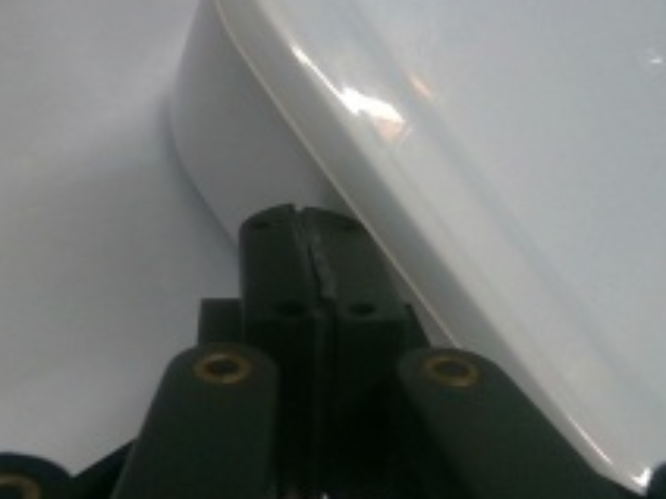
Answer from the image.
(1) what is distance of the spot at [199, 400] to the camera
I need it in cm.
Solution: 7.1 centimetres
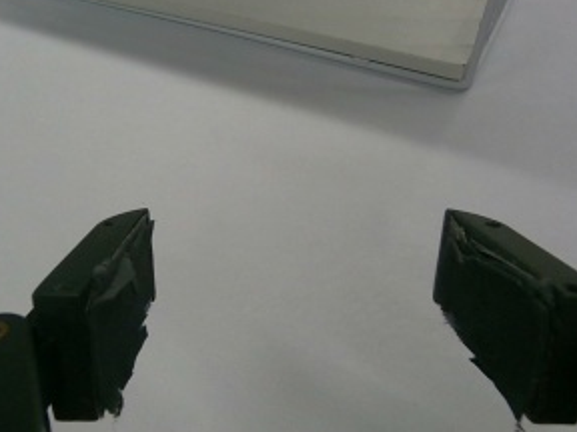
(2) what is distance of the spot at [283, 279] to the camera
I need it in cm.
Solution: 18.5 centimetres
